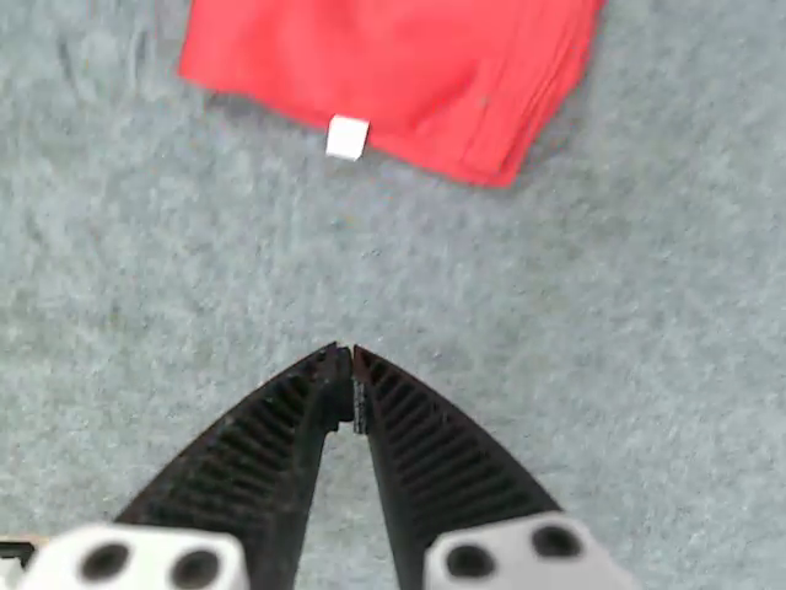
* **the white square tag at (348, 132) est. width:** 0.016 metres.
